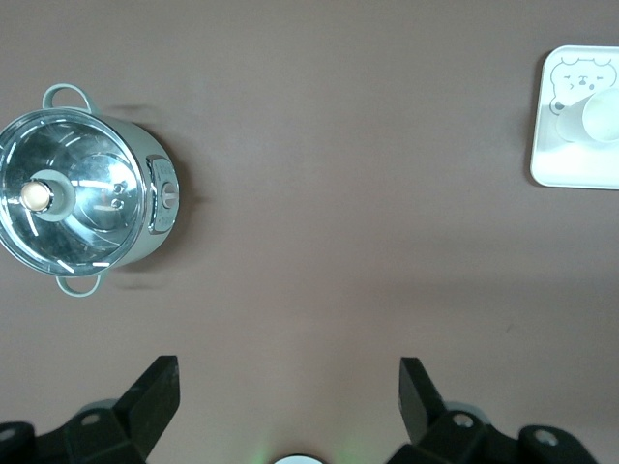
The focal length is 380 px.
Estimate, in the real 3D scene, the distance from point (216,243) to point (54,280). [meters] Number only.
0.316
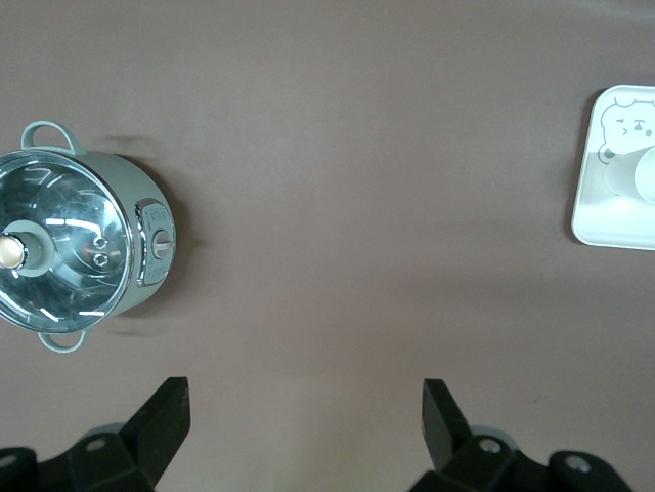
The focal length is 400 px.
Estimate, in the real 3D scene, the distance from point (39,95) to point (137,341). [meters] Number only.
0.417
